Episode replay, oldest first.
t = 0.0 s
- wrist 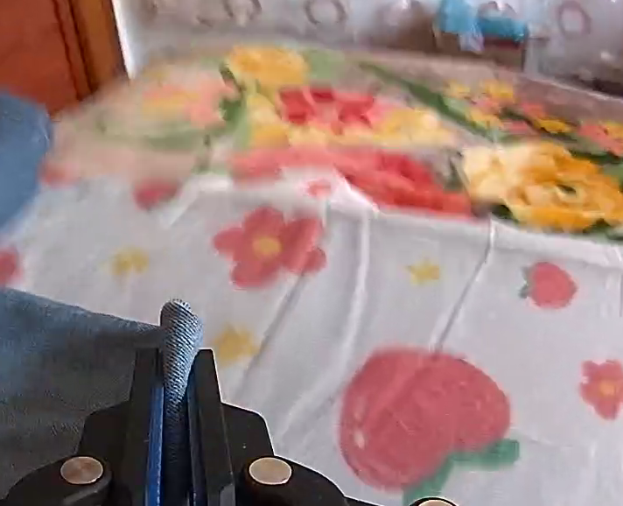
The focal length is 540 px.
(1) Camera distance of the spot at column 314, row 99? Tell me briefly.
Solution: I'd say 1317mm.
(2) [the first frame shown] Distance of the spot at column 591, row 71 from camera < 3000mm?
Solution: Yes.
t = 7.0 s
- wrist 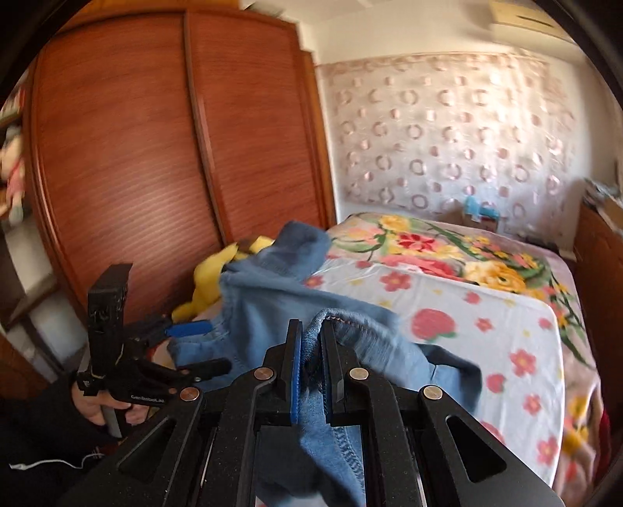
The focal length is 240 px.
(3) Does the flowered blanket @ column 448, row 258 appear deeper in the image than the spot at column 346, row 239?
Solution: No.
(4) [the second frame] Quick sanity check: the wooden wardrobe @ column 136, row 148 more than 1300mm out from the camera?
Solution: No.
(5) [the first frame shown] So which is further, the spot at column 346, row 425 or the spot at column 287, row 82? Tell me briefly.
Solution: The more distant is the spot at column 287, row 82.
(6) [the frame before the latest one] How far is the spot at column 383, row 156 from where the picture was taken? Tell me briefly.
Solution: Around 1116mm.
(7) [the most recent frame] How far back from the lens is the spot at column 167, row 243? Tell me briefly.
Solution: Looks like 845mm.
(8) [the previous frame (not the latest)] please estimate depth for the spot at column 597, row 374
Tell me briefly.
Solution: 375mm or so.
